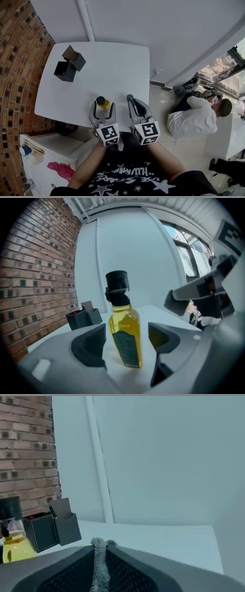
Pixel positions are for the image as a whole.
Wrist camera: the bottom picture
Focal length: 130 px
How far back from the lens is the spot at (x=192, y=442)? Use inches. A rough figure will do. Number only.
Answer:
16
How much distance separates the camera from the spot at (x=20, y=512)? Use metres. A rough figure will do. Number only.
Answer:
0.14
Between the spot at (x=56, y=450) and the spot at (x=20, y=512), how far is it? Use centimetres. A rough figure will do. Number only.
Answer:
80
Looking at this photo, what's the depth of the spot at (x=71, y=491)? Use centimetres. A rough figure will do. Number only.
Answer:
78
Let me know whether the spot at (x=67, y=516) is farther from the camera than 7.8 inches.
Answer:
yes
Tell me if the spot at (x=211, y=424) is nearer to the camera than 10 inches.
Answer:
no
